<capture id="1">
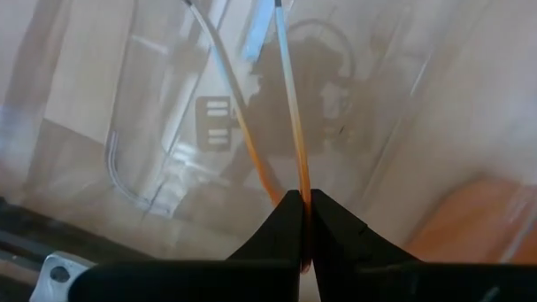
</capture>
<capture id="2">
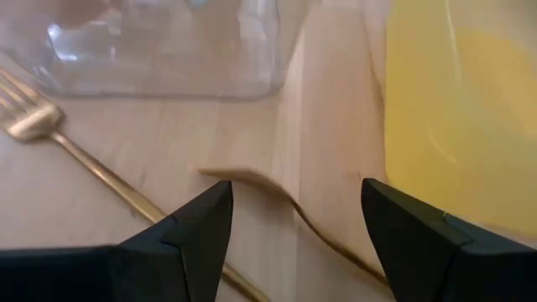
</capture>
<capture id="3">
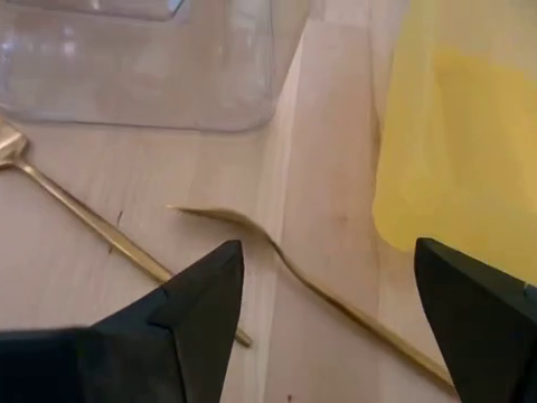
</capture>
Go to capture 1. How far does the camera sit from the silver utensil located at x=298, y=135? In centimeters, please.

15.8 cm

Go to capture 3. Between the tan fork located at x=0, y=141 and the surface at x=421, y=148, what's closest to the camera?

the surface at x=421, y=148

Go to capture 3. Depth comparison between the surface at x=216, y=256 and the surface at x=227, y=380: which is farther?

the surface at x=227, y=380

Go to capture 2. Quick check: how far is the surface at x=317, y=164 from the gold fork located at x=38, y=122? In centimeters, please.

14.5 cm

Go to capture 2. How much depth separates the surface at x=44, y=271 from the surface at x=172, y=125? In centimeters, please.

11.0 cm

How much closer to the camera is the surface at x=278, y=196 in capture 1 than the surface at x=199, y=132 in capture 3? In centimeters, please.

2.6 cm

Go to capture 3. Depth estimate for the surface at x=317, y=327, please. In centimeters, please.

15.6 cm

